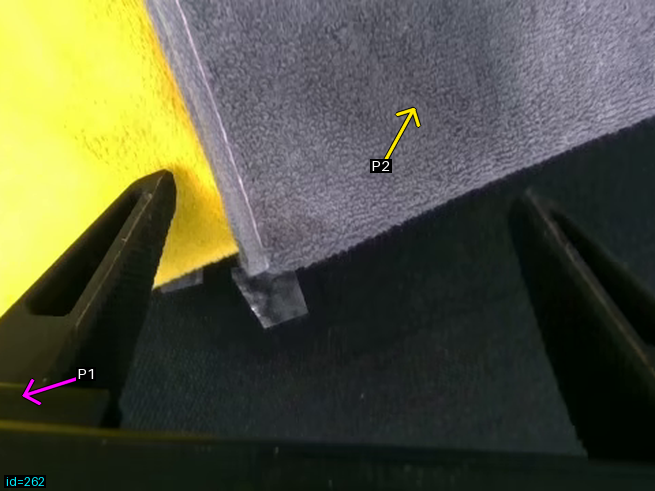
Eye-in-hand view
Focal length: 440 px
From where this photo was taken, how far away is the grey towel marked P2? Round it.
The depth is 13 cm.
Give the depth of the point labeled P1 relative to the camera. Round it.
Roughly 6 cm.
